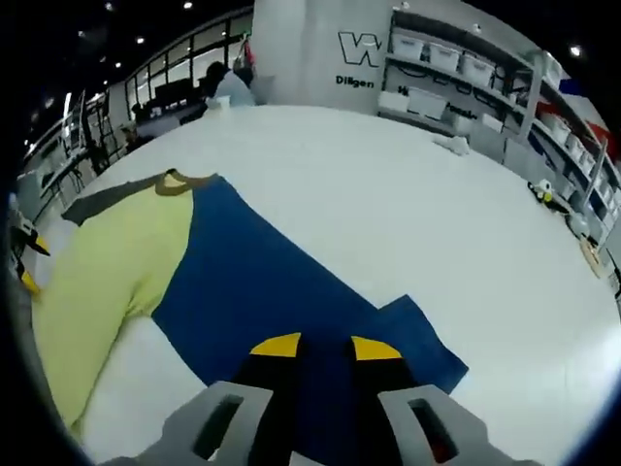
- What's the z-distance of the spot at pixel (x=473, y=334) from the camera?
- Roughly 13.4 centimetres
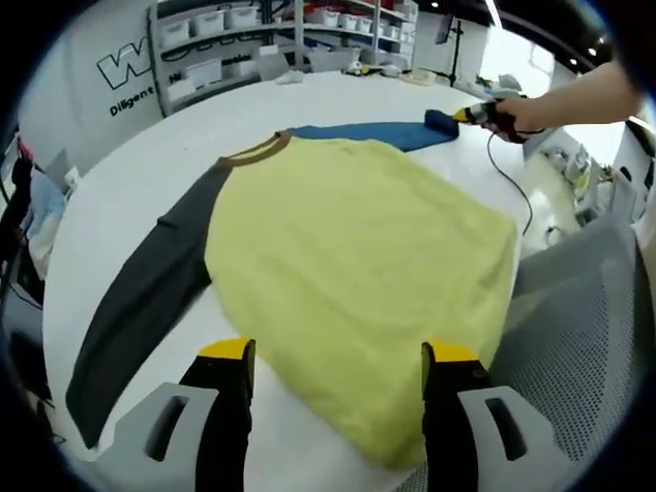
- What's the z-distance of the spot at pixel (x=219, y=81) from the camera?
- Roughly 155.5 centimetres
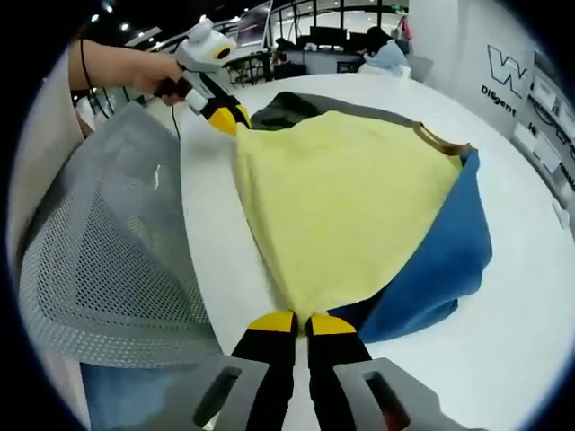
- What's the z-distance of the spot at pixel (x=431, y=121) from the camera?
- Roughly 34.1 centimetres
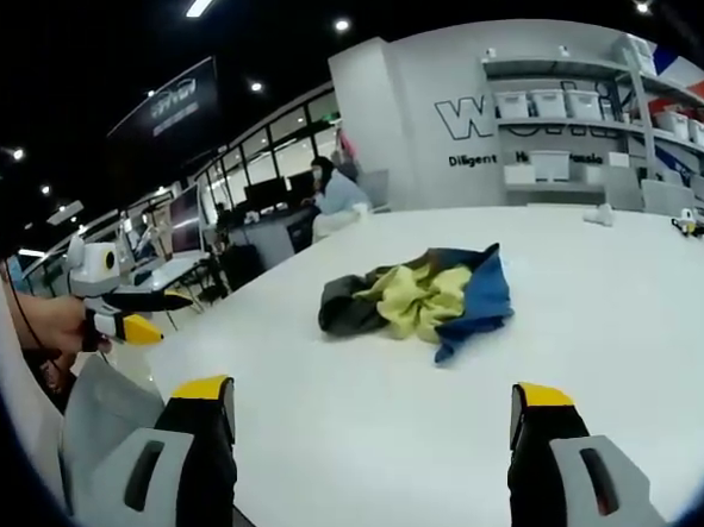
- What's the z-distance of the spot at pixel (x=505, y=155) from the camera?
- Roughly 205.3 centimetres
